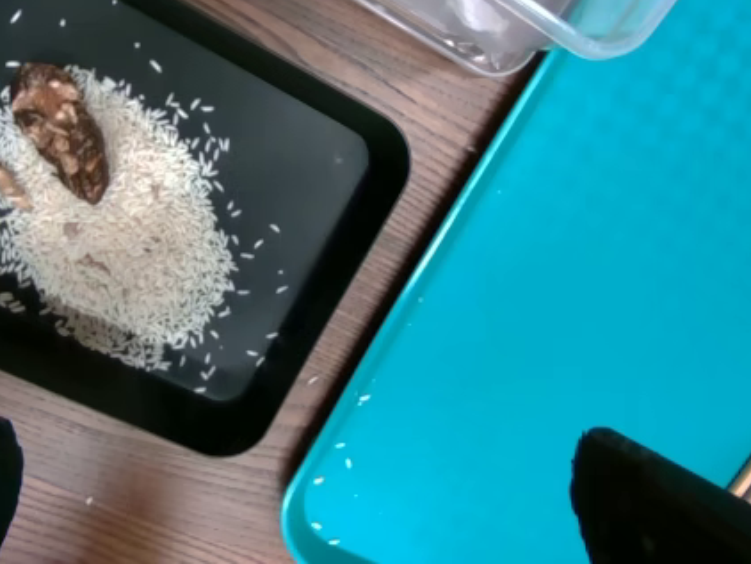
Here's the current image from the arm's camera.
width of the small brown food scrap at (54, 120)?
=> That'd be about 2.8 cm.
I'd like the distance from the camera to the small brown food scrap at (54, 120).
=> Roughly 25.8 cm from the viewpoint.
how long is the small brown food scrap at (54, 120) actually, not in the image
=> 6.5 cm end to end.
